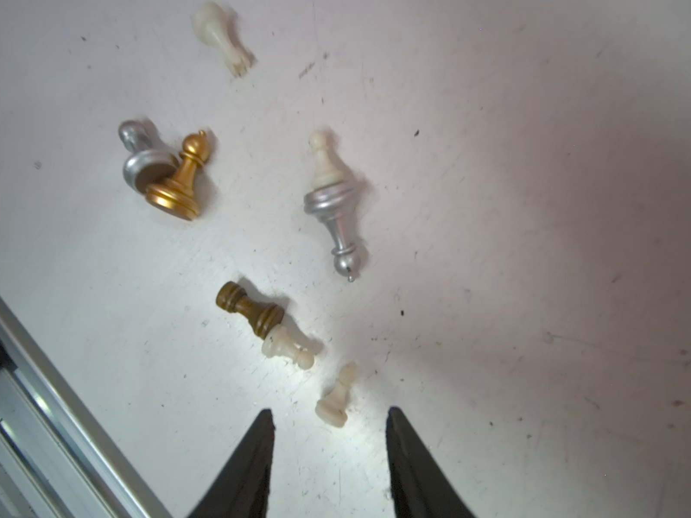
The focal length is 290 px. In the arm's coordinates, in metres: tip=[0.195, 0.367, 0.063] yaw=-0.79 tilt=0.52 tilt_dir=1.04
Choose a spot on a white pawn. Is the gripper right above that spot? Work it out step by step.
White pawn: at (334, 399)
Spot straight below the gripper: (348, 372)
Offset right in the picture ≈ -0.006 m
Offset up in the picture ≈ -0.013 m
Picture right, in the arm's axes = (cos(yaw), sin(yaw)) = (cos(-0.79), sin(-0.79)) = (0.704, -0.710)
Picture up, in the arm's axes = (-sin(yaw), cos(yaw)) = (0.710, 0.704)
Move = offset right · picture right + offset up · picture up = -0.006 · (0.704, -0.710) + (-0.013) · (0.710, 0.704) = (-0.013, -0.005) m
Target = tip + move = (0.195, 0.367) + (-0.013, -0.005) = (0.182, 0.362) m
Length of the move = √((-0.013)² + (-0.005)²) = 0.014 m
Lined up (within 0.02 m)? 0.014 < 0.02, so yes
